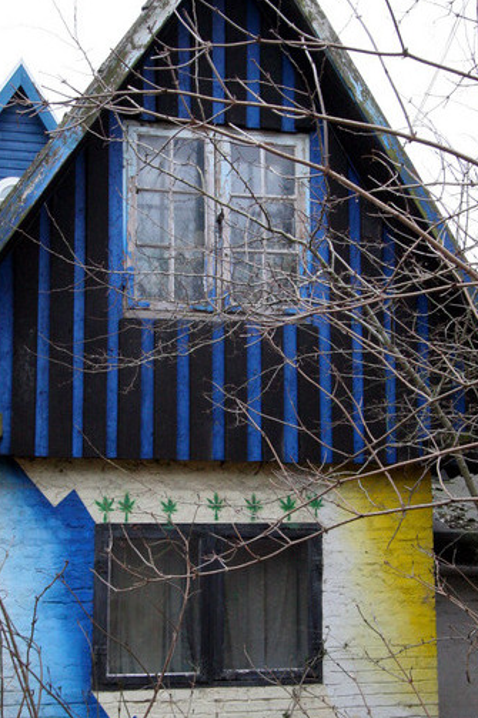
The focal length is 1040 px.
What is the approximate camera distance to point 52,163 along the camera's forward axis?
7.14m

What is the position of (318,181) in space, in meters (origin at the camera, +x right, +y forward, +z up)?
(0.62, 8.23, 1.38)

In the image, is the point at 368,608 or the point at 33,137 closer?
the point at 368,608

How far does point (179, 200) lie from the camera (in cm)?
808

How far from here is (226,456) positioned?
304 inches

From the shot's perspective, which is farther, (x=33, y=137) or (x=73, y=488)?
(x=33, y=137)

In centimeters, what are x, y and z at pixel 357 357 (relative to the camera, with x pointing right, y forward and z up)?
(91, 804, 1)

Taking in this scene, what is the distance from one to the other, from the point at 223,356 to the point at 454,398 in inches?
72.8

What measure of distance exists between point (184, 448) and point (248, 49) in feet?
10.5

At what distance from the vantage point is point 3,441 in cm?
724

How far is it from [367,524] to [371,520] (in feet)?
0.35

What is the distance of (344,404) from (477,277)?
3531 millimetres

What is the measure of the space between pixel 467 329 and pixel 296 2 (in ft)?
9.19

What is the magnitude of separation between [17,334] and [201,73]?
2579mm

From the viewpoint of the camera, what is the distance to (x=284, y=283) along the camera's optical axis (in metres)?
7.73

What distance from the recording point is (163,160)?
796 centimetres

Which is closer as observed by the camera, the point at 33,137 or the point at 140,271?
the point at 140,271

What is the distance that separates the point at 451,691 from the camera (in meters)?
9.89

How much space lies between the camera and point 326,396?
26.2 ft

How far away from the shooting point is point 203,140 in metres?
8.03

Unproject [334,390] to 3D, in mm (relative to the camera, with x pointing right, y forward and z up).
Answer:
(728, 7931, -241)
